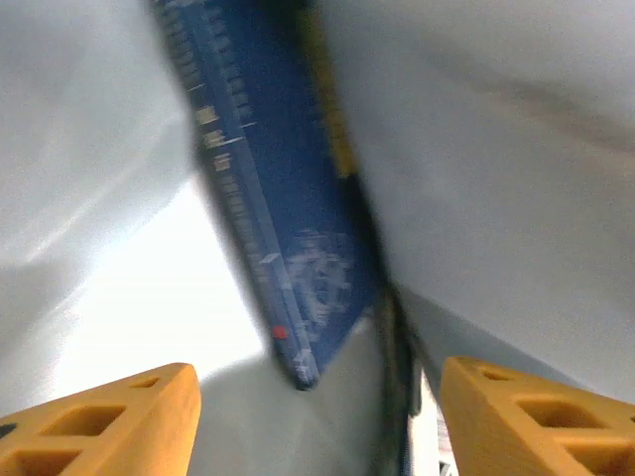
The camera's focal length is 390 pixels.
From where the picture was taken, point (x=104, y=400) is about 7.3 cm away.
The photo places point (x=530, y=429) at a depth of 6.0 cm.
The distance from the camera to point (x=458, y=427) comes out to 8.4 cm.
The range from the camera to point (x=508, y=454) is 6.3 cm.
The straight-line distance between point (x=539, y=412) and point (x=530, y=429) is 1.5 cm.
